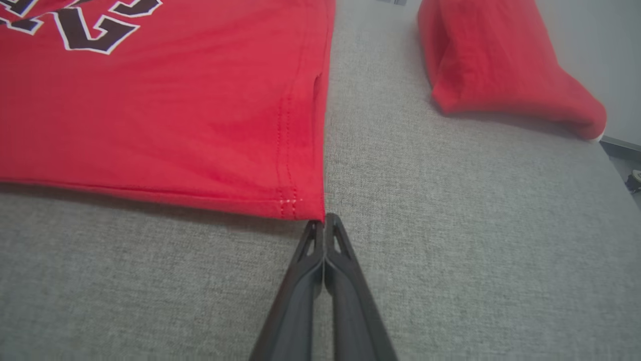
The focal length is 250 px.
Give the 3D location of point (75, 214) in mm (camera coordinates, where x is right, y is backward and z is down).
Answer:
(-114, -111, 7)

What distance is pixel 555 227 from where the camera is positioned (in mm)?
139

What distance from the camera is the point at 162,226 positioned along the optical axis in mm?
113

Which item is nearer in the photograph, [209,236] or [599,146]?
[209,236]

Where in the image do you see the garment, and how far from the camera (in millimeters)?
(149, 116), 133 millimeters

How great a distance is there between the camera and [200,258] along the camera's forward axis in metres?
0.109

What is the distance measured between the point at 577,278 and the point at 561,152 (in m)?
0.099

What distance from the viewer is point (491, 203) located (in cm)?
14.0

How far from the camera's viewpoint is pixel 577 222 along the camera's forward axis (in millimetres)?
143

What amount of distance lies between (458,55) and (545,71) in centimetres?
7.3

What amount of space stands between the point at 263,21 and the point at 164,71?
0.091 metres

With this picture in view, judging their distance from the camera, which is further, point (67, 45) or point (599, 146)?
point (599, 146)

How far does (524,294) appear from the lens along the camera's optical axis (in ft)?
0.385

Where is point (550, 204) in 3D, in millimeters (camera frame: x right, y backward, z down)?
(140, -147, 2)

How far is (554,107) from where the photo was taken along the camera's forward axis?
166 millimetres

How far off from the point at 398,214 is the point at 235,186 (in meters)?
0.083

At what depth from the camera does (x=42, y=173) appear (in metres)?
0.112
